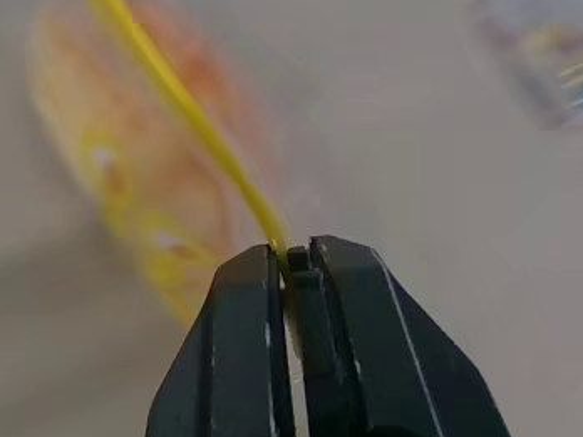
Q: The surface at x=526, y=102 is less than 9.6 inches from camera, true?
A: no
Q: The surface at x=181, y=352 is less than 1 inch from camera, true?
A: no
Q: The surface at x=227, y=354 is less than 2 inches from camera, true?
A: no
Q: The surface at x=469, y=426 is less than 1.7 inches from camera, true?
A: no
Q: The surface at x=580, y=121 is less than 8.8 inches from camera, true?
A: no
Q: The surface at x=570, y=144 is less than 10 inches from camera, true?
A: no
